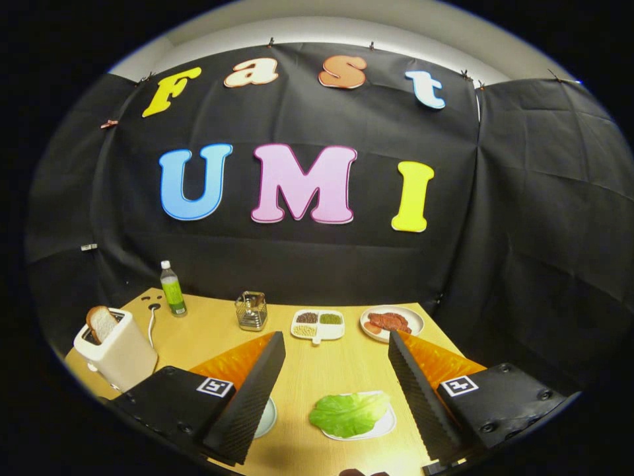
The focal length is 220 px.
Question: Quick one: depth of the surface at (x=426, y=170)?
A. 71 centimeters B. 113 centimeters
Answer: A. 71 centimeters

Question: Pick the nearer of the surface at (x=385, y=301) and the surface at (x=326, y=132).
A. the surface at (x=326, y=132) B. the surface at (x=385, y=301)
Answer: A. the surface at (x=326, y=132)

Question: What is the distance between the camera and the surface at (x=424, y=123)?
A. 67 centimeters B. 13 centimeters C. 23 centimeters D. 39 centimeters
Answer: A. 67 centimeters

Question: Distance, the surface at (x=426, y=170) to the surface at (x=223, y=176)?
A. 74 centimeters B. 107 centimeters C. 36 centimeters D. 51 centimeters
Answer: A. 74 centimeters

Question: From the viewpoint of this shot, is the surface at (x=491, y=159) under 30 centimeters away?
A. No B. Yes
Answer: A. No

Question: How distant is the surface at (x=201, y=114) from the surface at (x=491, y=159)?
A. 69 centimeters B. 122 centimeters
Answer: B. 122 centimeters

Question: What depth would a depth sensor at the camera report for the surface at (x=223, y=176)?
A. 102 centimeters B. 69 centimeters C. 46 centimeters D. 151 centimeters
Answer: B. 69 centimeters

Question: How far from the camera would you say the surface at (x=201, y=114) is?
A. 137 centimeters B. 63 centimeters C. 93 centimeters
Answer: B. 63 centimeters

